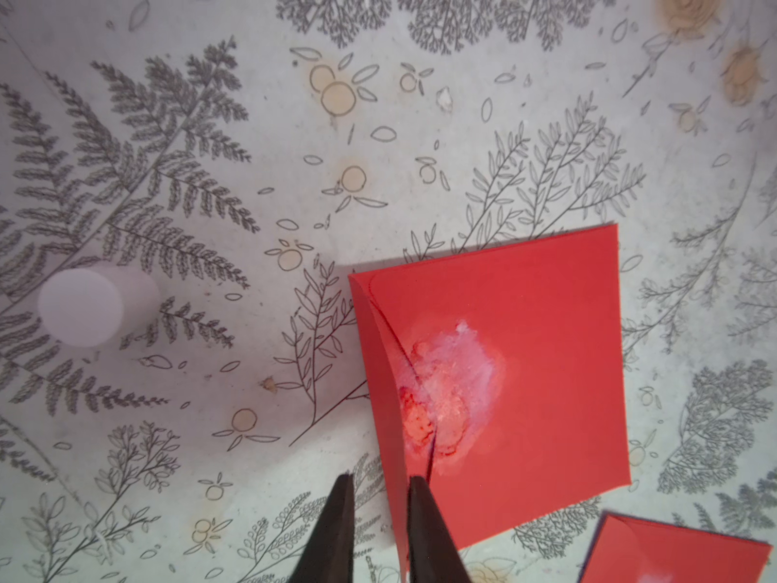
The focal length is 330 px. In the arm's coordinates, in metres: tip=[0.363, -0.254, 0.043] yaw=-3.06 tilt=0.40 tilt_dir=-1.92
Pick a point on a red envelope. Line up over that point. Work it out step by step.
Red envelope: at (490, 333)
Where the gripper would land: (379, 447)
Error right in the image ≈ 0.042 m
Error up in the image ≈ 0.037 m
Image right, in the arm's axes = (cos(yaw), sin(yaw)) = (cos(-3.06), sin(-3.06)) = (-0.997, -0.082)
Image up, in the arm's axes = (-sin(yaw), cos(yaw)) = (0.082, -0.997)
Move = error right × image right + error up × image up = 0.042 × (-0.997, -0.082) + 0.037 × (0.082, -0.997) = (-0.039, -0.040) m
Goal = tip + move = (0.363, -0.254) + (-0.039, -0.040) = (0.324, -0.294) m
Distance to move = √((-0.039)² + (-0.040)²) = 0.056 m
Lined up before the move (within 0.02 m)? 0.056 ≥ 0.02, so no
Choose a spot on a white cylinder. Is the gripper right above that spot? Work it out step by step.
White cylinder: at (98, 302)
Where the gripper would land: (379, 447)
Error right in the image ≈ -0.075 m
Error up in the image ≈ 0.052 m
Image right, in the arm's axes = (cos(yaw), sin(yaw)) = (cos(-3.06), sin(-3.06)) = (-0.997, -0.082)
Image up, in the arm's axes = (-sin(yaw), cos(yaw)) = (0.082, -0.997)
Move = error right × image right + error up × image up = -0.075 × (-0.997, -0.082) + 0.052 × (0.082, -0.997) = (0.079, -0.046) m
Goal = tip + move = (0.363, -0.254) + (0.079, -0.046) = (0.442, -0.300) m
Distance to move = √(0.079² + (-0.046)²) = 0.091 m
Lined up (within 0.02 m)? 0.091 ≥ 0.02, so no
